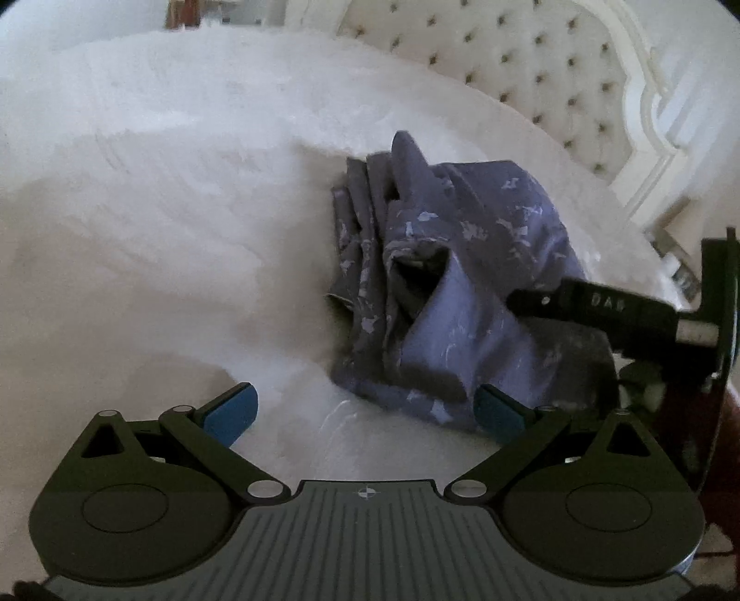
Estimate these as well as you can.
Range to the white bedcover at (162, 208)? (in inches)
Approximately 9 in
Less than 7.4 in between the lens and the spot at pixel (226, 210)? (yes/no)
No
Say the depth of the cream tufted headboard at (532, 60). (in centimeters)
Approximately 96 cm
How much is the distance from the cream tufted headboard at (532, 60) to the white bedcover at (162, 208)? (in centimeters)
Approximately 139 cm
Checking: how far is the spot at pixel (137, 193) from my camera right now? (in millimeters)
Approximately 220 mm
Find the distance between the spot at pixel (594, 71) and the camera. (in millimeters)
Approximately 888 mm
